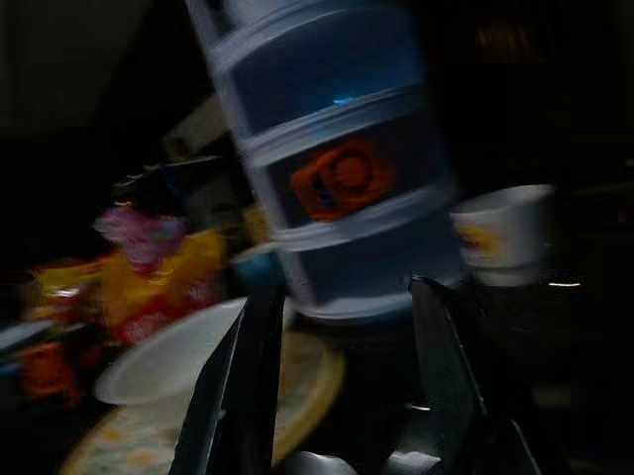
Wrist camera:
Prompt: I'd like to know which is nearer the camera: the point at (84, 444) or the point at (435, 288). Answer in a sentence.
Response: Between the point at (84, 444) and the point at (435, 288), the lens is nearest to the point at (435, 288).

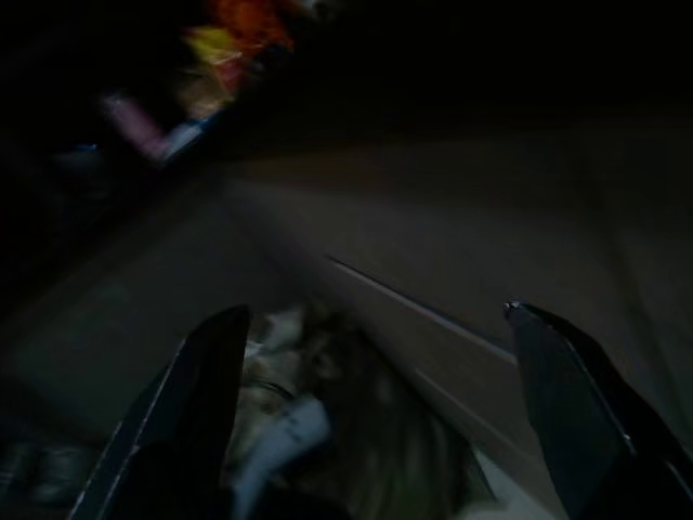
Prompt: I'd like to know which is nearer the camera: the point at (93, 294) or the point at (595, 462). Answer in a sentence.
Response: Between the point at (93, 294) and the point at (595, 462), the lens is nearest to the point at (595, 462).

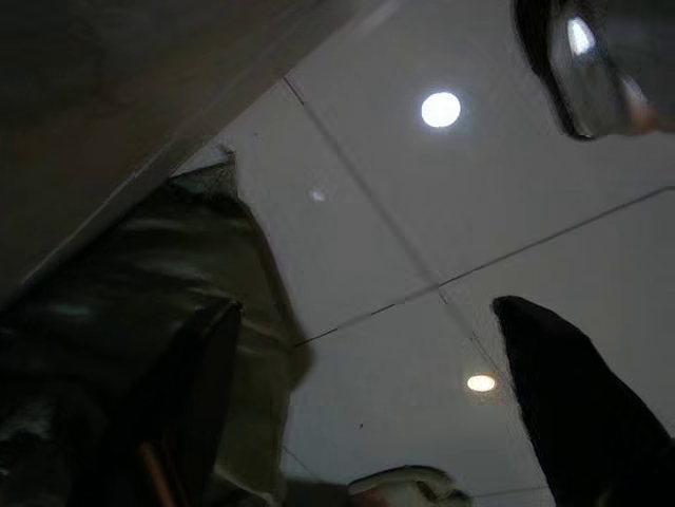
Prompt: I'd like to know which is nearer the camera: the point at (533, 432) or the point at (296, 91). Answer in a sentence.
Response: Between the point at (533, 432) and the point at (296, 91), the lens is nearest to the point at (533, 432).

